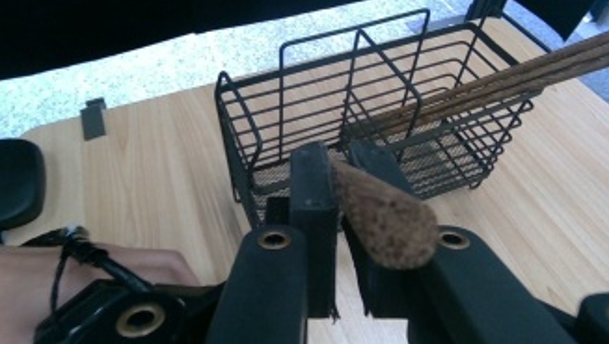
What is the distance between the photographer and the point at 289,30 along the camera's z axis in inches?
60.94

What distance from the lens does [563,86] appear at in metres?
0.454

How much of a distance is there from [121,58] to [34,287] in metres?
1.449

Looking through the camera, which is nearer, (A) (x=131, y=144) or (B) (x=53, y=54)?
(A) (x=131, y=144)

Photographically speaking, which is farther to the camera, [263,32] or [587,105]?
[263,32]

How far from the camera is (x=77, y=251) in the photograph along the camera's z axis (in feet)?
0.685

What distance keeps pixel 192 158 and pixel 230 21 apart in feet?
3.316

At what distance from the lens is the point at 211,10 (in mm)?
1210

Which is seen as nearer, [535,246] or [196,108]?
[535,246]

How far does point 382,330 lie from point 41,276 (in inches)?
8.62

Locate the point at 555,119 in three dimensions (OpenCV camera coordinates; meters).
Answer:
(0.263, -0.055, 0.422)

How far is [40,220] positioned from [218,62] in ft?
3.932

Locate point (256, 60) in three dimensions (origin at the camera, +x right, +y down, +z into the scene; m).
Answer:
(-0.176, -0.408, 1.454)

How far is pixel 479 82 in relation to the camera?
10.73 inches

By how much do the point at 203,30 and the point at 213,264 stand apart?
1.095 m

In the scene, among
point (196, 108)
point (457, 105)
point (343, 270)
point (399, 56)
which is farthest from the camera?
point (399, 56)

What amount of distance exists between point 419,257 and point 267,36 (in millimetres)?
1567

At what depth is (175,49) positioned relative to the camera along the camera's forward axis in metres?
1.496

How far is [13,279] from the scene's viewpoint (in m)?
0.220

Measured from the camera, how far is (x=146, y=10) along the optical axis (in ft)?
3.674

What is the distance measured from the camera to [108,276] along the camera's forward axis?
213 millimetres

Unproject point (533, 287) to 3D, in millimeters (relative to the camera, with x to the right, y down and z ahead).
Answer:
(175, 88, 313)

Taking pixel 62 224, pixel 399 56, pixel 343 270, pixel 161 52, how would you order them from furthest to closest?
1. pixel 161 52
2. pixel 399 56
3. pixel 62 224
4. pixel 343 270
